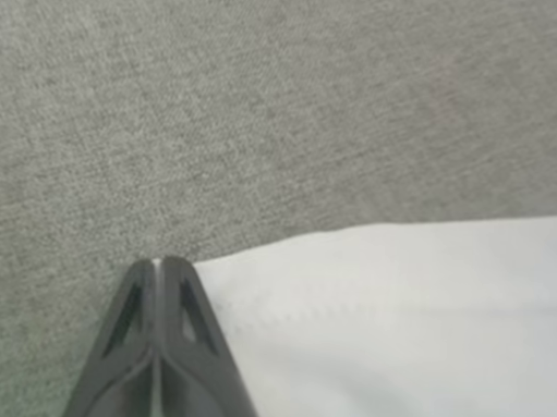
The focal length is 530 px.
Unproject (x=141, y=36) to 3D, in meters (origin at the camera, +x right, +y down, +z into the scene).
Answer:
(-0.030, -0.038, 0.117)

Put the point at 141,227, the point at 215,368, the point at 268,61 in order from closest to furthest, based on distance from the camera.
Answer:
the point at 215,368, the point at 141,227, the point at 268,61

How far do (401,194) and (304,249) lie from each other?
0.025 meters

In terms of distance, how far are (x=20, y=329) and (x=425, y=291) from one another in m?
0.077

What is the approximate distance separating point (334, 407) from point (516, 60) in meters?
0.099

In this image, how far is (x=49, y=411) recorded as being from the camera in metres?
0.078

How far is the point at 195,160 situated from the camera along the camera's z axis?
10.6 cm

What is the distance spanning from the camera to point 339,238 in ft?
0.359

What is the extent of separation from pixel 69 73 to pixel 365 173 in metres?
0.065

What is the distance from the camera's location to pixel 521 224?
0.125 m

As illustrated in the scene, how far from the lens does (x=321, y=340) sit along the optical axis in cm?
10.0

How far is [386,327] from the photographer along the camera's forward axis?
10.4 centimetres

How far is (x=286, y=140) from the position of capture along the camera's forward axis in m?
0.115

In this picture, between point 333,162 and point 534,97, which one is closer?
point 333,162

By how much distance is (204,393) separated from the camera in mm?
71

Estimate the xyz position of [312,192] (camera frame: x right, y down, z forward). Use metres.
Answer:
(0.006, -0.003, 0.112)

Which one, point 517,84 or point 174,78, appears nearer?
point 174,78

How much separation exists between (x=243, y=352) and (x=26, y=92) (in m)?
0.068

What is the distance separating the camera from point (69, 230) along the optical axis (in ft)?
0.301

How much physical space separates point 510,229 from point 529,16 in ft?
0.209

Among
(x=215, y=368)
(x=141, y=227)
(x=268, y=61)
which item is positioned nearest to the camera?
(x=215, y=368)

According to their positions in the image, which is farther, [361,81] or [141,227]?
[361,81]

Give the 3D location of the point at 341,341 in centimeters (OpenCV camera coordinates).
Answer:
(1.1, 2.5, 10.1)
